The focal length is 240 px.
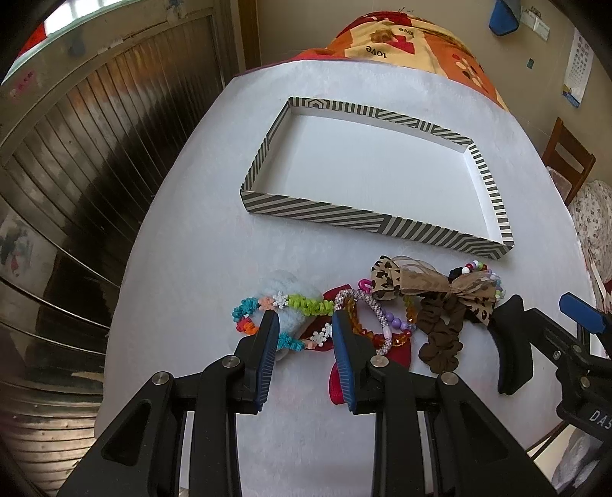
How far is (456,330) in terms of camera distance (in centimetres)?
18.1

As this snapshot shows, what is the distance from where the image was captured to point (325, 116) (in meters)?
0.345

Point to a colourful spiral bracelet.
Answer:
(301, 303)

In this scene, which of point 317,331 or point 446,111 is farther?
point 446,111

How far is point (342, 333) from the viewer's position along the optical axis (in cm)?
9.9

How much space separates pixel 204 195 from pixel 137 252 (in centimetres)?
11.1

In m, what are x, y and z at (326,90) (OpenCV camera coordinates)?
(0.039, -0.324, 0.375)

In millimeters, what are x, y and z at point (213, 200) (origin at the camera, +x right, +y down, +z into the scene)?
(-112, -68, 262)

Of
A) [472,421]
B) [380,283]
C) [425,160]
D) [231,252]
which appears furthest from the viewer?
[425,160]

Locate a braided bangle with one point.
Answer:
[369,310]

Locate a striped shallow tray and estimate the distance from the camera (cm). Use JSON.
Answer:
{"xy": [382, 224], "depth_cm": 22.7}

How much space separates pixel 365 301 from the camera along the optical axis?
0.639 ft

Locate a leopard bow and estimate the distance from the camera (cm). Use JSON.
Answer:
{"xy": [432, 285], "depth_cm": 18.3}

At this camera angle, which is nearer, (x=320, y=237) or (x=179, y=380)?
(x=179, y=380)

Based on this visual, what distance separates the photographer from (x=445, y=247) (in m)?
0.242

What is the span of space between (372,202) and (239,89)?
0.382m

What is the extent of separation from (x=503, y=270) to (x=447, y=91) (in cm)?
42.1

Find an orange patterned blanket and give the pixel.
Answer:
[402,41]

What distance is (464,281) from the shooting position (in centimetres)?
18.4

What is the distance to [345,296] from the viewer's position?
184mm

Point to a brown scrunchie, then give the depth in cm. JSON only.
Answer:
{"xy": [439, 337], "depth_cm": 17.7}

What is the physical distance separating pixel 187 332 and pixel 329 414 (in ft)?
0.490

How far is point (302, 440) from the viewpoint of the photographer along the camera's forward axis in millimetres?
157
